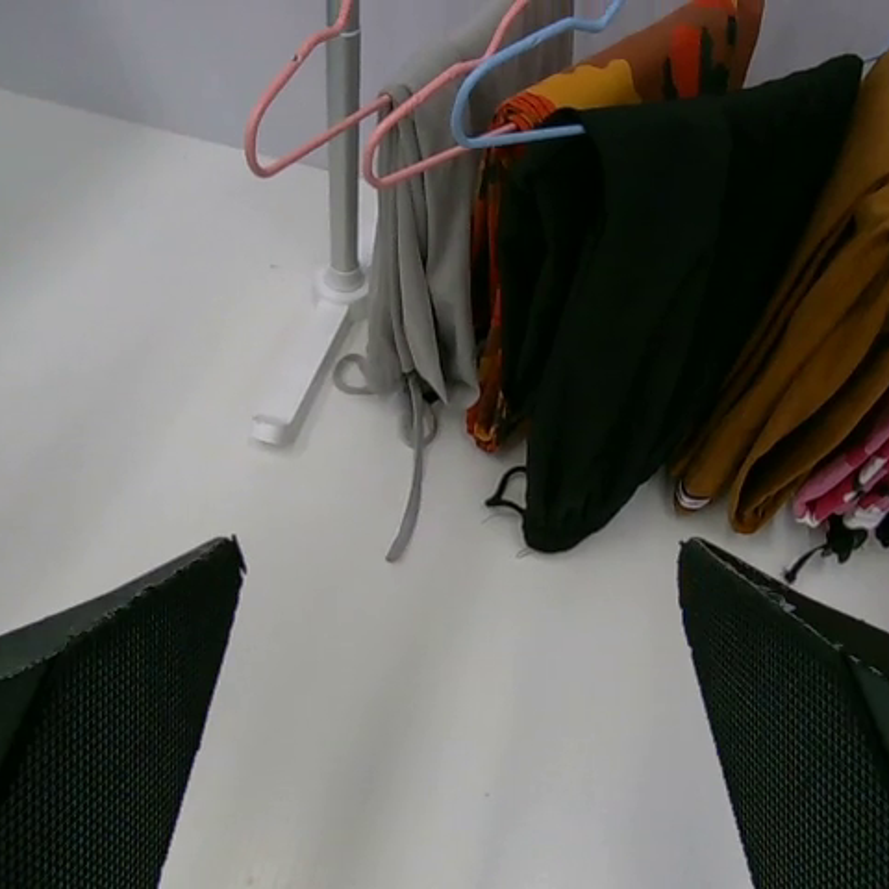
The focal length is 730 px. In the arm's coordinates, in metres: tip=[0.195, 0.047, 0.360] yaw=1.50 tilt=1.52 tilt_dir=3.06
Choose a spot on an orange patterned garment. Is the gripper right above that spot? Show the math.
Orange patterned garment: at (691, 54)
Where the gripper would land: (414, 837)
Offset right in the image ≈ 0.142 m
Offset up in the image ≈ 0.369 m
Image right, in the arm's axes = (cos(yaw), sin(yaw)) = (cos(1.50), sin(1.50)) = (0.071, 0.997)
Image up, in the arm's axes = (-sin(yaw), cos(yaw)) = (-0.997, 0.071)
Move = offset right × image right + offset up × image up = 0.142 × (0.071, 0.997) + 0.369 × (-0.997, 0.071) = (-0.358, 0.168) m
Goal = tip + move = (0.195, 0.047) + (-0.358, 0.168) = (-0.163, 0.215) m
Length of the move = √((-0.358)² + 0.168²) = 0.395 m
Lined up (within 0.02 m)? 0.395 ≥ 0.02, so no
